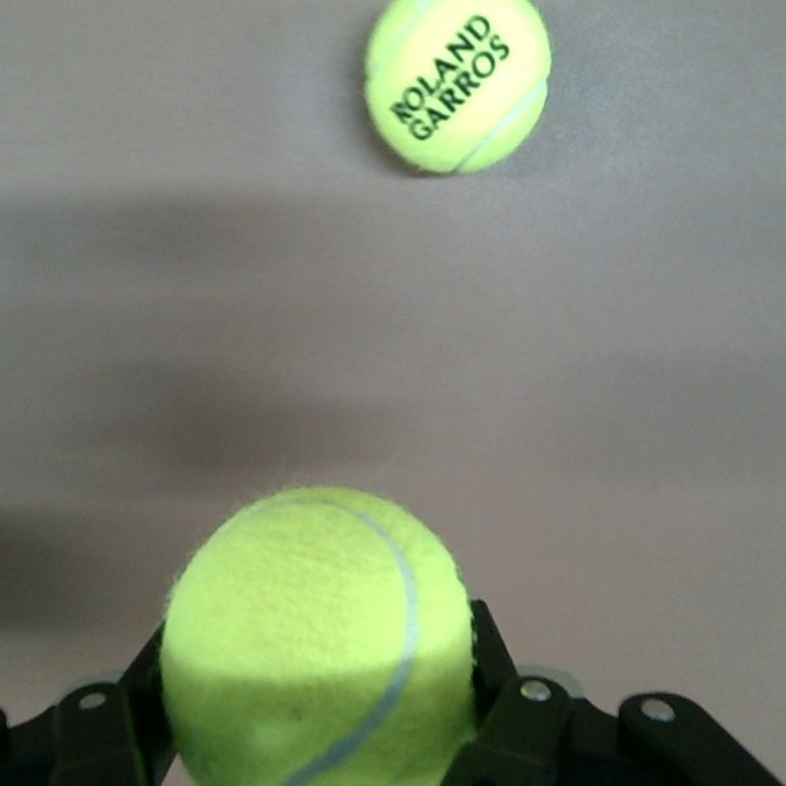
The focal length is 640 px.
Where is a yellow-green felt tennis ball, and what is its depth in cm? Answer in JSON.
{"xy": [320, 662], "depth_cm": 10.9}
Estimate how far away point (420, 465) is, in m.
0.325
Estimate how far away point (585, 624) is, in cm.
36.1
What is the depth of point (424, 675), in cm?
11.1
